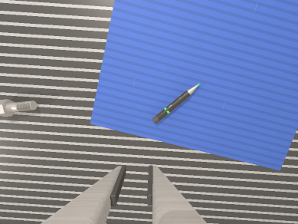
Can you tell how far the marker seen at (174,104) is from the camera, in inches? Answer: 10.9 inches
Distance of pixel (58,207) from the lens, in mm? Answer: 338 millimetres
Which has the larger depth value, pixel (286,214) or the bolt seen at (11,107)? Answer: pixel (286,214)
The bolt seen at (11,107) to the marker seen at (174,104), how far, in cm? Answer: 26.5 centimetres
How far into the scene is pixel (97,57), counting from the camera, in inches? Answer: 10.9 inches
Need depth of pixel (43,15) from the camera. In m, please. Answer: 0.266 metres
